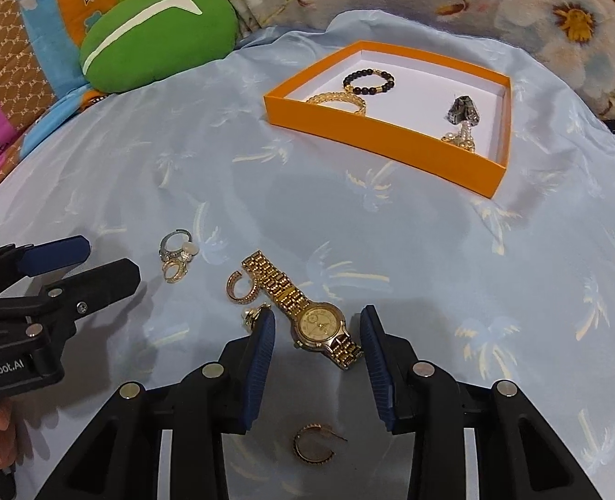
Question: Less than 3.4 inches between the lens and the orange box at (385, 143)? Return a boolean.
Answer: False

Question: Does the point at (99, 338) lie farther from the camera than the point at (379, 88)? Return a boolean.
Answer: False

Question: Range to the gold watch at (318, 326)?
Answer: 4.7 inches

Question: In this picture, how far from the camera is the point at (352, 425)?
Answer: 3.9 inches

